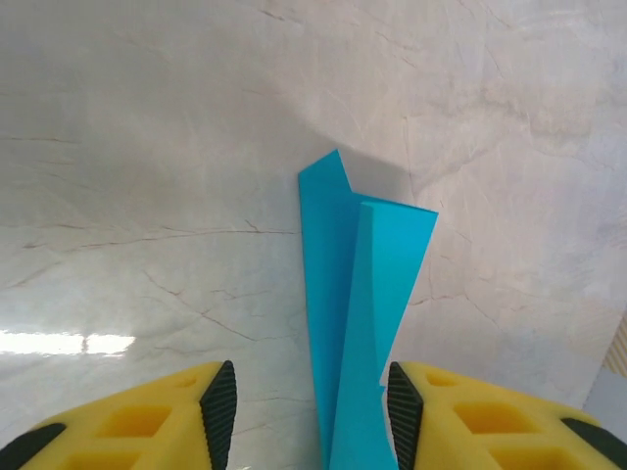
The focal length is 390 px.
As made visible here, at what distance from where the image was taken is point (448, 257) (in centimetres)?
24.0

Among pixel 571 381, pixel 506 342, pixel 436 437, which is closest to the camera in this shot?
pixel 436 437

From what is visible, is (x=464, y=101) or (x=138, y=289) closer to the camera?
(x=138, y=289)

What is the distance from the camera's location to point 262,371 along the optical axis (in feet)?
0.591

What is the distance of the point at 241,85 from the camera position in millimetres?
137

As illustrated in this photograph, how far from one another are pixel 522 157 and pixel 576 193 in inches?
4.08

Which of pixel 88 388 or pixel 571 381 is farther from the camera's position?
pixel 571 381

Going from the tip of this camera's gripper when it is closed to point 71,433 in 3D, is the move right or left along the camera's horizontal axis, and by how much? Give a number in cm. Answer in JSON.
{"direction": "left", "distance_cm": 3.8}

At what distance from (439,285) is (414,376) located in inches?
6.91

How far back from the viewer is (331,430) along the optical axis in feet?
0.699

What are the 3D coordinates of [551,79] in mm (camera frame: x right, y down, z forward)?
(159, -103, 250)

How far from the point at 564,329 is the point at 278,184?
0.383 meters

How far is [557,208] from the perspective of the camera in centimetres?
30.8

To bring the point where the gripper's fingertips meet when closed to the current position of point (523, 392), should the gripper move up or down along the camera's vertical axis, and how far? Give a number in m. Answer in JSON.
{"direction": "down", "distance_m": 0.120}

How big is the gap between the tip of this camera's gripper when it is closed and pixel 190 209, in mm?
78

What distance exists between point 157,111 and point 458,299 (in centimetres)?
21.8

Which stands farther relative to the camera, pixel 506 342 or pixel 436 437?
pixel 506 342

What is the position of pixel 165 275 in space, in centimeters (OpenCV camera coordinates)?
(-5.2, 1.4, 14.1)

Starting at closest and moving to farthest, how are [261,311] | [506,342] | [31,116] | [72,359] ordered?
[31,116] → [72,359] → [261,311] → [506,342]

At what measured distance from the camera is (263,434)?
19.2 cm

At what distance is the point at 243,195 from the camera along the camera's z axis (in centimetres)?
15.0

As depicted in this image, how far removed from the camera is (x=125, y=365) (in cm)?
14.2

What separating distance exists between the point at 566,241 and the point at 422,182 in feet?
0.700

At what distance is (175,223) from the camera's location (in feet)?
0.453

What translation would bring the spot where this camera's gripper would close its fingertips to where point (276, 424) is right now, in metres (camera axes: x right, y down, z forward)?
(-0.017, 0.061, 0.103)

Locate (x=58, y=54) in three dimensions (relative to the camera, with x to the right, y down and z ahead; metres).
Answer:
(-0.070, -0.051, 0.106)

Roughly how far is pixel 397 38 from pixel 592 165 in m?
0.253
